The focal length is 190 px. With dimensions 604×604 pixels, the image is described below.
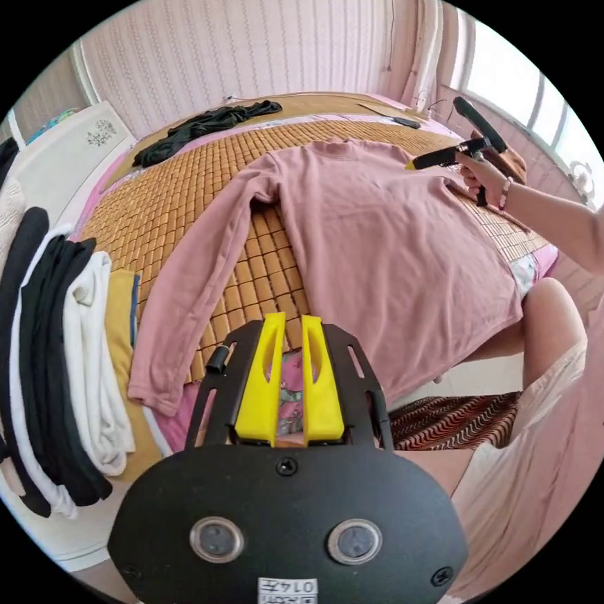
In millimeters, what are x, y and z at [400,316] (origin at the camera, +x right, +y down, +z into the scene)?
(132, 18, 243)

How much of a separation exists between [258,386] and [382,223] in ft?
1.088

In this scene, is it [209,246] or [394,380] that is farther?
[209,246]

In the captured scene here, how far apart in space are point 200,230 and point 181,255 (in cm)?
5.8

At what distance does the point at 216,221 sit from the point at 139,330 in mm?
219

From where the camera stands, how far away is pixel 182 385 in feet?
0.682

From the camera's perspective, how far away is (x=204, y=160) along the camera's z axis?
459mm

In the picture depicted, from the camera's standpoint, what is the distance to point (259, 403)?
0.220 ft

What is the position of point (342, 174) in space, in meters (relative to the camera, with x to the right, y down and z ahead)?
(0.090, -0.280, 0.376)

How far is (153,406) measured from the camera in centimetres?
19.0

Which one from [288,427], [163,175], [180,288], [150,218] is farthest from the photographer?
[163,175]

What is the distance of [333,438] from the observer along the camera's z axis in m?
0.058

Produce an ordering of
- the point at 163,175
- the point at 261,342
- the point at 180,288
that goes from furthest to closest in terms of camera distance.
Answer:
1. the point at 163,175
2. the point at 180,288
3. the point at 261,342

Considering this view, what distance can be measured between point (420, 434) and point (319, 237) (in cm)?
45.7

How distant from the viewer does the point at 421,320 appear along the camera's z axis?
240mm

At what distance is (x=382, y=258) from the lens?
0.279 m

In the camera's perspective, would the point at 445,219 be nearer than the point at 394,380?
No

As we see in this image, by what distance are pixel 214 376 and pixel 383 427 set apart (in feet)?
0.235

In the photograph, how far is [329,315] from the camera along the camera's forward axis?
0.785 ft

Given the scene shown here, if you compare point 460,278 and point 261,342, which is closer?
point 261,342

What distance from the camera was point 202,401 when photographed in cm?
6.4

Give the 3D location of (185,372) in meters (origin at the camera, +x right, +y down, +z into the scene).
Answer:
(-0.150, 0.089, 0.213)

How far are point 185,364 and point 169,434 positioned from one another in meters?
0.103
